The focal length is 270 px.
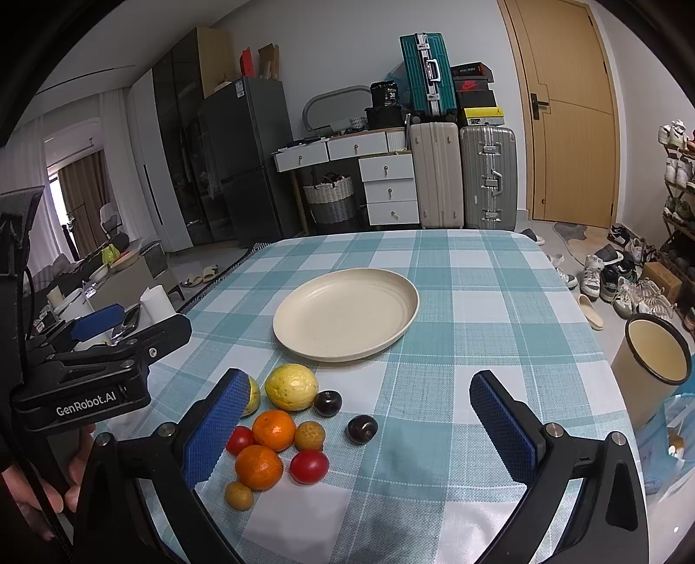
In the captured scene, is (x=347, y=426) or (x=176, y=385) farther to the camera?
(x=176, y=385)

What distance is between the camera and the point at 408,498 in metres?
0.161

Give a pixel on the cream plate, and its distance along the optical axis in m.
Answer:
(348, 319), 0.362 m

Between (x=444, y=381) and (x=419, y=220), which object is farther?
(x=419, y=220)

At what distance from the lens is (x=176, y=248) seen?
263.3 centimetres

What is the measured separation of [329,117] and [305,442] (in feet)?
7.348

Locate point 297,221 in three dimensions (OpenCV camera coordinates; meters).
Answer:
(-0.526, -0.662, 2.124)

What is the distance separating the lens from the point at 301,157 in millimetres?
1612

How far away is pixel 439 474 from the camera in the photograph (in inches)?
6.80

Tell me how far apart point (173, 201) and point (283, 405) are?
302.5 centimetres

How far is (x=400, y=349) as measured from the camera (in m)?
0.302

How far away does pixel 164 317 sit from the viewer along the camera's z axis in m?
0.548

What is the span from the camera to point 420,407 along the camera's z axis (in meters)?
0.233

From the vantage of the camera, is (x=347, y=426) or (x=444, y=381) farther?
(x=444, y=381)

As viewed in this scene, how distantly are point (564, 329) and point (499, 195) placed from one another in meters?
1.421

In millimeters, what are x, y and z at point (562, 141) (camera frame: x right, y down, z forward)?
(1568, -1238, 1335)

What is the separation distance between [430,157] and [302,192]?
1.031 meters

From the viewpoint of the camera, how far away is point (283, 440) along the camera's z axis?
199mm

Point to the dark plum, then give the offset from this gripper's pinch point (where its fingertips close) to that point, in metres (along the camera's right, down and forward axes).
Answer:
(362, 428), offset (0.000, 0.070, 0.075)
